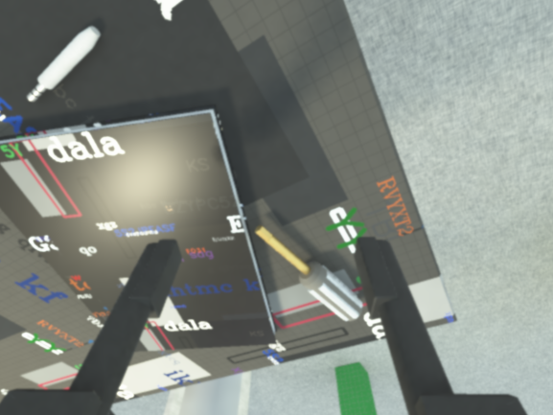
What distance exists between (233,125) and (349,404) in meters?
1.81

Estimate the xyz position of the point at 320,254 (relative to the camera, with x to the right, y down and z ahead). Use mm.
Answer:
(32, 34, 214)

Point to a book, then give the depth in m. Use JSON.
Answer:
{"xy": [131, 206], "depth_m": 0.175}

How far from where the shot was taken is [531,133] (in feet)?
2.80

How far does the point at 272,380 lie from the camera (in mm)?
1872

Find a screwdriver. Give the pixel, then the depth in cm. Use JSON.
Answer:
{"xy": [319, 281], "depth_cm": 20.3}

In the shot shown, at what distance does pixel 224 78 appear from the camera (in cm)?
14.1

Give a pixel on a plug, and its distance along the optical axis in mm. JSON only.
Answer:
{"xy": [65, 61], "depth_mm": 132}

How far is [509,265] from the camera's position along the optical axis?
3.910ft

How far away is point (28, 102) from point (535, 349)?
7.206ft

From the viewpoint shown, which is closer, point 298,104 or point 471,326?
point 298,104

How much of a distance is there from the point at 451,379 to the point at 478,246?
1.13 meters

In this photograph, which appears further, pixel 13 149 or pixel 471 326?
pixel 471 326

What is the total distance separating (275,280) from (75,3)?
200mm

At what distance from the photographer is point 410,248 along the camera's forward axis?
0.21 m

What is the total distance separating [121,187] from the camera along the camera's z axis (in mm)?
166

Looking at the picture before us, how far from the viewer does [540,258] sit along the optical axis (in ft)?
3.81

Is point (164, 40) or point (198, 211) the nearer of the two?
point (164, 40)

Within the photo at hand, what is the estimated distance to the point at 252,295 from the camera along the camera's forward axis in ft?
0.74

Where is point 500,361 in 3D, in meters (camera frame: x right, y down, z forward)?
(1.235, 0.849, 1.654)
